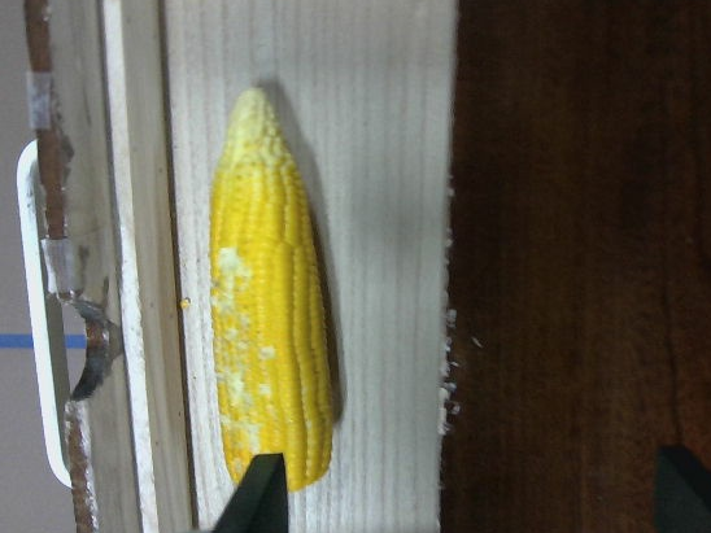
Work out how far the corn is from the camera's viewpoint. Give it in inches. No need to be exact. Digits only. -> 10
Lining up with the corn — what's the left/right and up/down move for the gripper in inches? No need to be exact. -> left: 3 / up: 1
